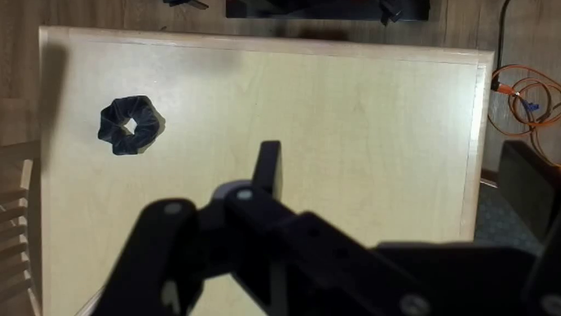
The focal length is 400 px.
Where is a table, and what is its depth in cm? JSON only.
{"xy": [349, 107], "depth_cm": 64.2}
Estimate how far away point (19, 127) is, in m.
1.612
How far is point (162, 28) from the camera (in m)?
1.487
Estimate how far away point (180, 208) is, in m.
0.107
